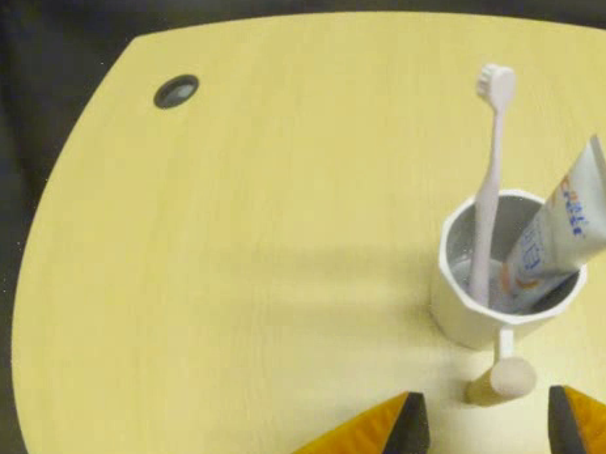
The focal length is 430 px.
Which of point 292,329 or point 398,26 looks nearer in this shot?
point 292,329

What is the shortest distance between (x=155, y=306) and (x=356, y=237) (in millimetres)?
189

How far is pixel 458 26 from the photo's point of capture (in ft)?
1.486

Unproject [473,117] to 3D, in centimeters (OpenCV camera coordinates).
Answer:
(16.3, -12.6, 37.3)

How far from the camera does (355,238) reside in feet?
1.096

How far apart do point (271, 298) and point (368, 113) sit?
222 millimetres

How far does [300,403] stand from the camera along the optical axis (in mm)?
279

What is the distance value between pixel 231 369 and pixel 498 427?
0.660 feet

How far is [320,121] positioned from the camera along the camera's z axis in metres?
0.403

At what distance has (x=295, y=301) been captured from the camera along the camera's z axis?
0.319 meters

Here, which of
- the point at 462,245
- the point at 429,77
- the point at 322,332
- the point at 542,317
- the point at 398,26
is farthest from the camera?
the point at 398,26

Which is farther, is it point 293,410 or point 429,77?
point 429,77

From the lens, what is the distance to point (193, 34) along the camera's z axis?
0.531 m

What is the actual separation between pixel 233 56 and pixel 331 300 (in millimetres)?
363

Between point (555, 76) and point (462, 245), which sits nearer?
point (462, 245)

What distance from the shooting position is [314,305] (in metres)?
0.314

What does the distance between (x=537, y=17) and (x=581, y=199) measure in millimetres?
514

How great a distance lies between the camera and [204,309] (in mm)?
330

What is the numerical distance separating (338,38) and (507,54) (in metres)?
0.210

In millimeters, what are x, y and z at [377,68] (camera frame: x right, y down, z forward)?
(71, -199, 430)

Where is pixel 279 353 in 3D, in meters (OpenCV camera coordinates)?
(-0.024, 0.105, 0.301)

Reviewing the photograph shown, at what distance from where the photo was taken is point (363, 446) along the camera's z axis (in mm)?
110

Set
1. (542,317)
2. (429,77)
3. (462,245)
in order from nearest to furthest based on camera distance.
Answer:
(542,317)
(462,245)
(429,77)
